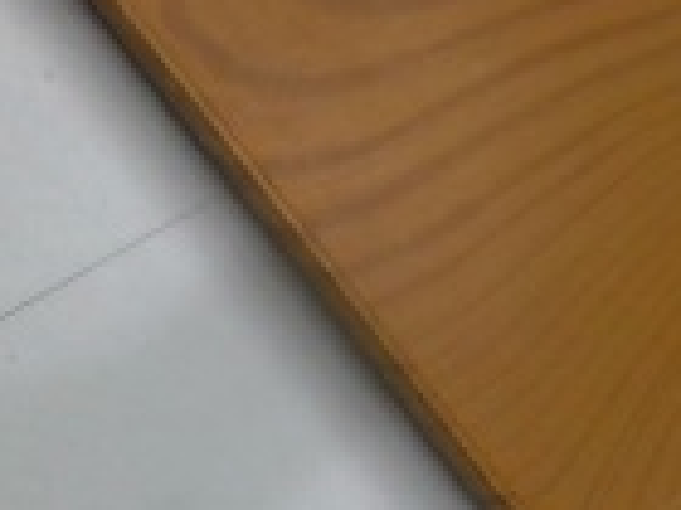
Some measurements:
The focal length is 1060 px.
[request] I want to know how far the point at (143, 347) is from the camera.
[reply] That's 18.4 cm.
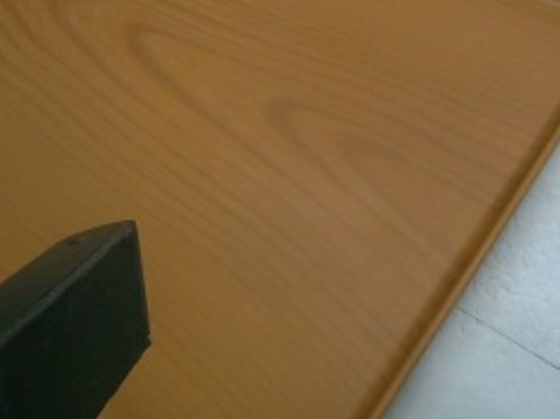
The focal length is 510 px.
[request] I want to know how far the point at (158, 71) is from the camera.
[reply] That's 25.3 cm.
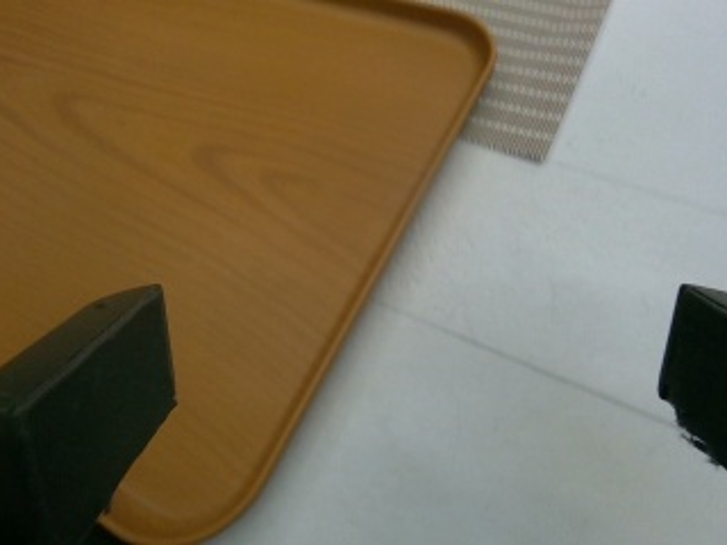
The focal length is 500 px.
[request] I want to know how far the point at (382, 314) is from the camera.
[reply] That's 19.3 cm.
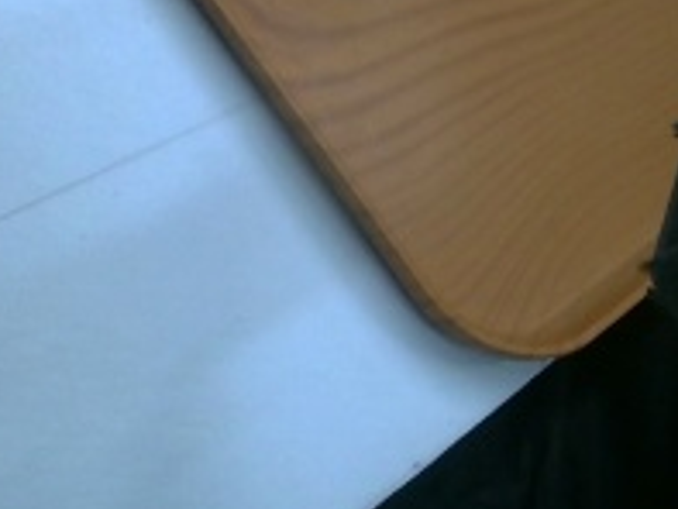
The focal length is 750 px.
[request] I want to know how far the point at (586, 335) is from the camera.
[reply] That's 21.0 cm.
